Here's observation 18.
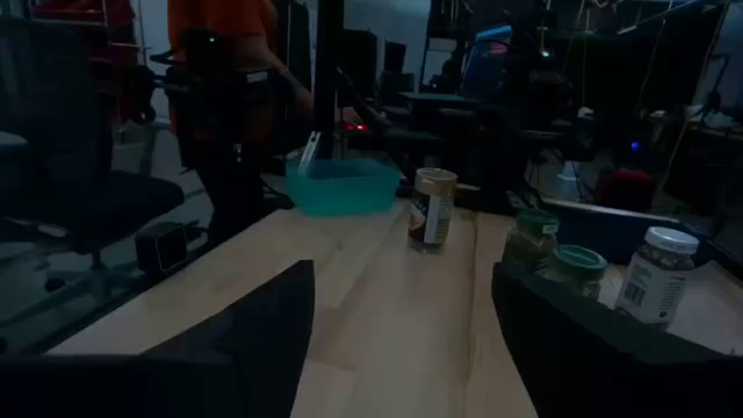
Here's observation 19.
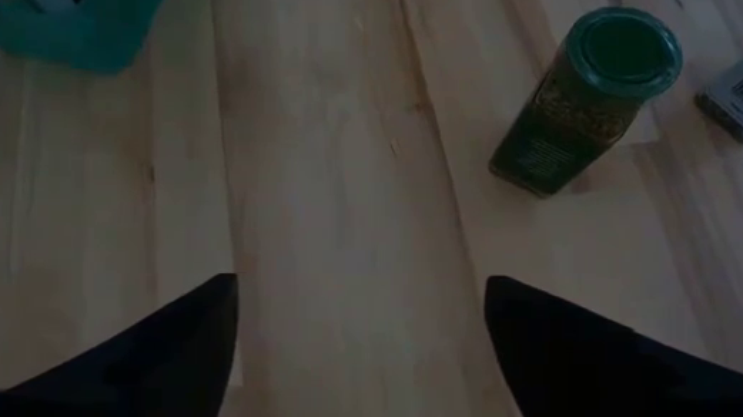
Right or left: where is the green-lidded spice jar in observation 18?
Right.

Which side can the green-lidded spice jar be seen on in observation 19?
Right.

